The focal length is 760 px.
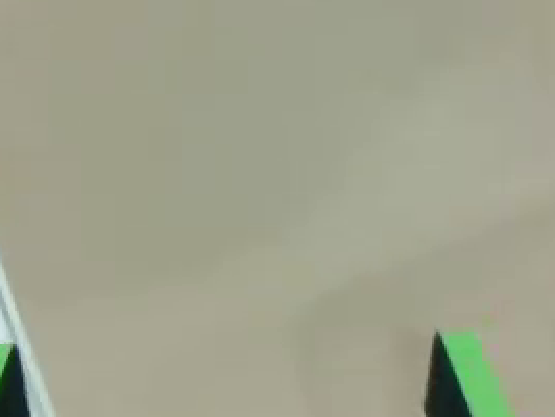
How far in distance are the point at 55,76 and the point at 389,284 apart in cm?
26.7

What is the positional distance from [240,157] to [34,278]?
174 mm

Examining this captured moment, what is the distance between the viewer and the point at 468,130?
1.420ft

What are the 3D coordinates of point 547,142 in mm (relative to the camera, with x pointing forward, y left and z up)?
(419, -156, 36)

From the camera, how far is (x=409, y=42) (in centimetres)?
44.1

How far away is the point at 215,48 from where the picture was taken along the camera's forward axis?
475mm

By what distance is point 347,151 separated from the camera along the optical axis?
453 millimetres

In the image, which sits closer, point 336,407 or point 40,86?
point 336,407

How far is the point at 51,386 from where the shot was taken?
0.51 metres

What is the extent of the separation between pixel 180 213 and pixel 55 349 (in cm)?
13.6

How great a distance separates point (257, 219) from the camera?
0.47m

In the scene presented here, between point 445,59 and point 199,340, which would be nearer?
point 445,59

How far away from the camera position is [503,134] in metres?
0.43

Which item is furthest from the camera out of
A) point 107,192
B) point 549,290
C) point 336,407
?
point 107,192

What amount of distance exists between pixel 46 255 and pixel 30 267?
0.02 metres

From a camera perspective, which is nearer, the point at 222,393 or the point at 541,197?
the point at 541,197

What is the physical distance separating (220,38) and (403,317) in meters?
0.21

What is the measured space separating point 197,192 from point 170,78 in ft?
0.25

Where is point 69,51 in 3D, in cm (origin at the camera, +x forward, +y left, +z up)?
(50.6, 14.3, 10.8)

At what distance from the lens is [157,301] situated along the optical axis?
0.49m

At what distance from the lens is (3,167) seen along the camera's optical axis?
1.716 feet

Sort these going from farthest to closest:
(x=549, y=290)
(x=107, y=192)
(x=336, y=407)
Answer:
(x=107, y=192) → (x=336, y=407) → (x=549, y=290)

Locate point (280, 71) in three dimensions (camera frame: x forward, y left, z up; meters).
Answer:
(0.463, -0.002, 0.084)
